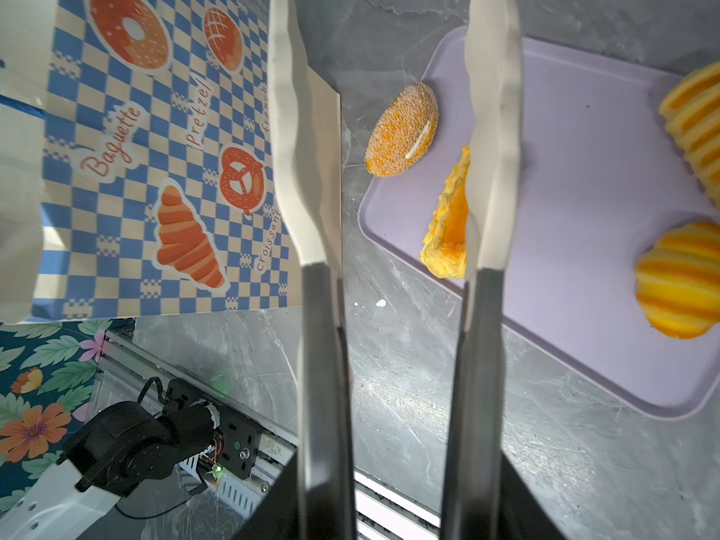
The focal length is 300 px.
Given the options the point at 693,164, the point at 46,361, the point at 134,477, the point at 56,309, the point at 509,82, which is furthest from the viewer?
the point at 46,361

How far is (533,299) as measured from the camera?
295 mm

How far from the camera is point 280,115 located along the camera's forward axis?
0.261 ft

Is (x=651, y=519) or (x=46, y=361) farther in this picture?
(x=46, y=361)

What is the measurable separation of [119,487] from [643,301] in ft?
1.865

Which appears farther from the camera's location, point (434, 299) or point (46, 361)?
point (46, 361)

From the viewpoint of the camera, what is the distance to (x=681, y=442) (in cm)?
23.4

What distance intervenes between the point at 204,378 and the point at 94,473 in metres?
0.173

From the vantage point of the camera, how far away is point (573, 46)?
29.4 centimetres

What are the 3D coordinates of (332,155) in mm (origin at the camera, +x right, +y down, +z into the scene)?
(-34, -146, 411)

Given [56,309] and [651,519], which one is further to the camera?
[651,519]

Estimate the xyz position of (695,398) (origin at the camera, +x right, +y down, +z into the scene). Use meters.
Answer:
(0.285, 0.103, 0.227)

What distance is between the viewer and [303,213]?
76mm

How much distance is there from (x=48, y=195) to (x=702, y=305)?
429 mm

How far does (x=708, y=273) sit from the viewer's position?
7.78 inches

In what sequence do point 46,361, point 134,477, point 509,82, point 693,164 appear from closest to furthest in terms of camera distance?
point 509,82 < point 693,164 < point 134,477 < point 46,361

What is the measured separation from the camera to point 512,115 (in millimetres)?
66

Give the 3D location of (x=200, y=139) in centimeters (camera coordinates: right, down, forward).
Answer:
(-12.1, -9.5, 24.8)

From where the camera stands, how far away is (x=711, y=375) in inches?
8.70

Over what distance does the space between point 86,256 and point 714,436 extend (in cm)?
47.3

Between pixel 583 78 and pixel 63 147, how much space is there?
1.396 ft

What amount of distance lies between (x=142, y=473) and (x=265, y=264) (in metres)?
0.291

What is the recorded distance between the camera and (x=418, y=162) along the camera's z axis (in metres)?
0.368
